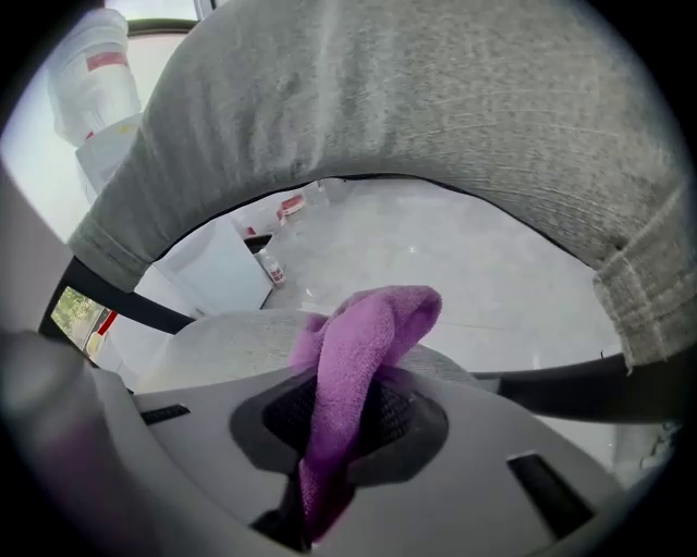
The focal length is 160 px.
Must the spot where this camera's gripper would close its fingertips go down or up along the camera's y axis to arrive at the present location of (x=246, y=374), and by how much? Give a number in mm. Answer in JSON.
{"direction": "down", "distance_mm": 32}

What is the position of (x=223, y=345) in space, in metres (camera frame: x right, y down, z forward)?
(-0.133, 0.069, 0.149)

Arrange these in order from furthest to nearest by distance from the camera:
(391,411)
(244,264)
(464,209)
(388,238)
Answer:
(464,209), (388,238), (244,264), (391,411)

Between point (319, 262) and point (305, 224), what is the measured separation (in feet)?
1.44

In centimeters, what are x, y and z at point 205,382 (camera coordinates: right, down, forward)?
(-14.8, 10.6, 12.6)

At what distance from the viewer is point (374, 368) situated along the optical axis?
8.2cm

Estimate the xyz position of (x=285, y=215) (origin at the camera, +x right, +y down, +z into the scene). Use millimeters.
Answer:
(-377, -420, 962)

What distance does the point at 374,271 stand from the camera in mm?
782

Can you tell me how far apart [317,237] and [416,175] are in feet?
3.26

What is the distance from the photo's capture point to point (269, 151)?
0.400ft

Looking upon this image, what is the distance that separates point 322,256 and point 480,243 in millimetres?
926

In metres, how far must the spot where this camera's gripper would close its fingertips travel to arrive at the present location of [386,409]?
0.05

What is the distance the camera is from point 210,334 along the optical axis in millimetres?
162

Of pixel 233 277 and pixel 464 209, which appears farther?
pixel 464 209

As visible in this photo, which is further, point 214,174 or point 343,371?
point 214,174

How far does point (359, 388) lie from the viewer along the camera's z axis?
7.7 cm

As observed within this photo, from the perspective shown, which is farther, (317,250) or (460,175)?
(317,250)

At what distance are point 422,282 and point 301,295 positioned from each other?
1.826ft

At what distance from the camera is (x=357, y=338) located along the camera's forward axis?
8.6 centimetres

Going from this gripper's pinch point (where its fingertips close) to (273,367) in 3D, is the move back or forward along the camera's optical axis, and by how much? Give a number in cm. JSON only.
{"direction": "forward", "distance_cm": 2.2}

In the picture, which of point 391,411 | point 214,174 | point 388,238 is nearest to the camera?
point 391,411

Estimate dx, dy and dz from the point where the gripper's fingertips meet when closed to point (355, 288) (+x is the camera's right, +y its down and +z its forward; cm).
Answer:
(5.0, -2.5, 62.5)

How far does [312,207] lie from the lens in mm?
1154

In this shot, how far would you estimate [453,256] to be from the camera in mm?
761

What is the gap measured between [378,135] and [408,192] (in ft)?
5.06

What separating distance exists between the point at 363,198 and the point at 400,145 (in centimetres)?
140.7

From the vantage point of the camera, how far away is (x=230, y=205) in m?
0.16
